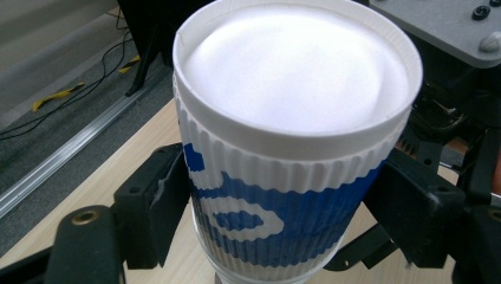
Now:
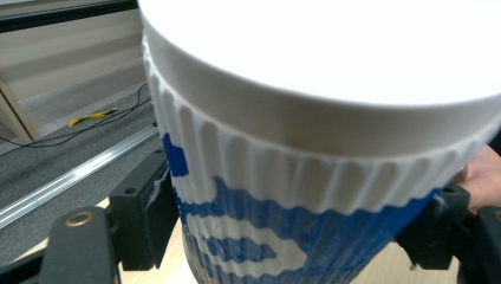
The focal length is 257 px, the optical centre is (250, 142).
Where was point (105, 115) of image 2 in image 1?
[71, 92]
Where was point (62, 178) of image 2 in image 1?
[39, 167]
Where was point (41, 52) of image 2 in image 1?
out of view
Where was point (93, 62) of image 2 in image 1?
[39, 32]
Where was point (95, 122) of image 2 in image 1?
[61, 102]
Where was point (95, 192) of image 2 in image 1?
[79, 176]
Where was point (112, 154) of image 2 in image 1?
[89, 134]
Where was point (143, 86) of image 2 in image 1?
[107, 54]
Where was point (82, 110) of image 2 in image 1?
[43, 91]
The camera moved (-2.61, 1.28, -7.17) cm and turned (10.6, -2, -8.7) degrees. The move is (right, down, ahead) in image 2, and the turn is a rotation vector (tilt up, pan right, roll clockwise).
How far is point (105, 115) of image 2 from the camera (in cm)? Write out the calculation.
In image 1: (71, 92)
Lens distortion: small
Without the rotation = (71, 92) rotated by (-10.6, 2, 8.7) degrees = (94, 116)
Shift in x = 94 - 105 = -11 px
Pixels from centre = 94 - 250 = -156 px
Depth = (focal length × move right - pixels from centre × move ahead) / shift = (257 × (-2.61) - (-156) × (-7.17)) / (-11) = (-670.77 - 1118.52) / (-11) = -1789.29 / (-11) = 162.7 cm
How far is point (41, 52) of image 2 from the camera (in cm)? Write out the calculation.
In image 1: out of view, so can't triangulate
Depth ≈ 128.0 cm
